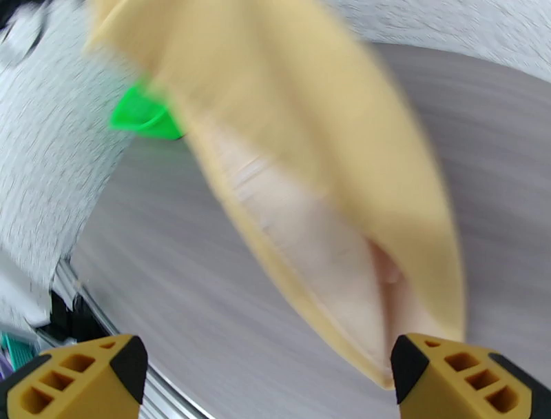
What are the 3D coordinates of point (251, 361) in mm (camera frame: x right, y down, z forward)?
(-29, 183, 324)

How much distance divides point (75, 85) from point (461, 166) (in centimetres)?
85.5

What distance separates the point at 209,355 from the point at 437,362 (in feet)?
1.144

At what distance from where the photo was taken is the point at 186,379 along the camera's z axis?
346 mm

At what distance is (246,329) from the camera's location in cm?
34.6

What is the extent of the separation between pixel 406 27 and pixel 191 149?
0.492 meters

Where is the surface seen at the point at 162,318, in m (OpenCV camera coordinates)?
(-0.174, 0.163, 0.407)

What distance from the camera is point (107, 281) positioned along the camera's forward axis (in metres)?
0.502

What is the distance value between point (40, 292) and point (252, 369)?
1.192ft

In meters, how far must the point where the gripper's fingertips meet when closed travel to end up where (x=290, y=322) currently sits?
0.251

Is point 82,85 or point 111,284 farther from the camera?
point 82,85

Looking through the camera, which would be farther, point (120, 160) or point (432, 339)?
point (120, 160)

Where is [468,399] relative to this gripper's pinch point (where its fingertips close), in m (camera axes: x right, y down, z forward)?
(0.046, -0.003, -0.044)

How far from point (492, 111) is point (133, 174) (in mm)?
720

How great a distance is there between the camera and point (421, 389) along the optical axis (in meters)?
0.068

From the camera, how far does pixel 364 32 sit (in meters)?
0.486

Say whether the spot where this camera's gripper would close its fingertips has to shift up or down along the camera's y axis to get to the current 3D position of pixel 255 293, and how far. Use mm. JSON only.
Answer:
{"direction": "down", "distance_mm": 53}

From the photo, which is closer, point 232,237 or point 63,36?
point 232,237

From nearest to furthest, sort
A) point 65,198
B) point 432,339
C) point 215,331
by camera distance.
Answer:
point 432,339 → point 215,331 → point 65,198

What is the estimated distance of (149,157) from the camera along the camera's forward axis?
604mm

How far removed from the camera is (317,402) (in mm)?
271

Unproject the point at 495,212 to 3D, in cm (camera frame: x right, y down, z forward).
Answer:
(26.7, -0.1, 26.8)

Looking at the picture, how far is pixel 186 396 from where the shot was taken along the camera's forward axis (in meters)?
0.334

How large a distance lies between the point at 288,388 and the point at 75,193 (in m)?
0.725

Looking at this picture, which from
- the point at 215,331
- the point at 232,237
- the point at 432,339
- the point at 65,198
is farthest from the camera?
the point at 65,198

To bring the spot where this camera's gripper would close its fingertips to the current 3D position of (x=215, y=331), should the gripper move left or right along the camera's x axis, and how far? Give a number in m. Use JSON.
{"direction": "left", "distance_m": 0.081}

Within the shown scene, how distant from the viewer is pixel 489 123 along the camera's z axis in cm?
31.0
